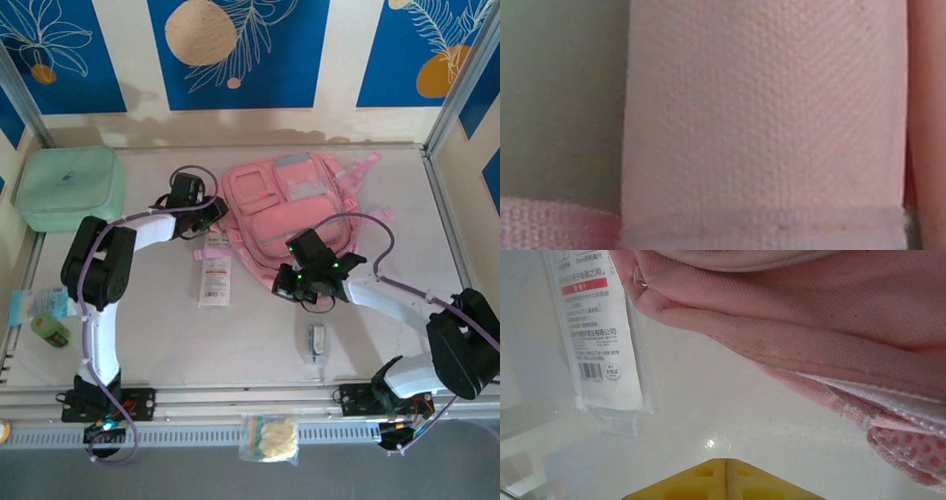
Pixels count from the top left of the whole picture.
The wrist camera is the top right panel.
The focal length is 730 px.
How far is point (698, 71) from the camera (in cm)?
7.6
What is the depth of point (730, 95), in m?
0.075
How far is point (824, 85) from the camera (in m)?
0.077
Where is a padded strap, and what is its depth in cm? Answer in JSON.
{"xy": [763, 56], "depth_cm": 7.5}
